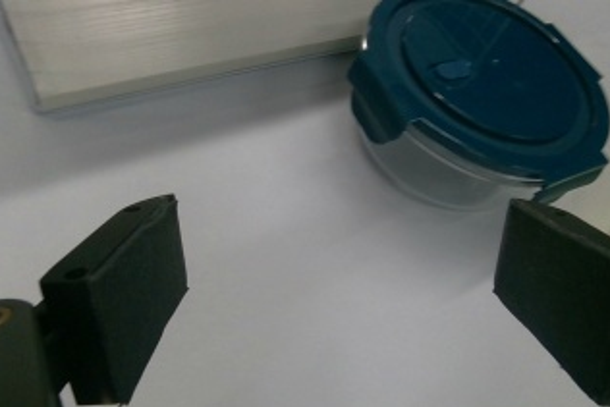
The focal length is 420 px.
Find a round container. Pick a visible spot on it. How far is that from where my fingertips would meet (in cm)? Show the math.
Where the fingertips would meet: at (331, 213), depth ~ 10.8 cm
Round container: at (481, 108), depth ~ 20.9 cm
Forward = object depth - fingertip depth = 20.9 - 10.8 = 10.1 cm
Right of the fingertips ~ 8.0 cm
Down from the fingertips ~ -5.7 cm
Total distance = sqrt(forward**2 + right**2 + down**2) = sqrt(10.1**2 + 8.0**2 + (-5.7)**2) = 14.1 cm
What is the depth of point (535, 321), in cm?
9.4
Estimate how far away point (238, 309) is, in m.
0.204
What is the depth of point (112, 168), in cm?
22.4
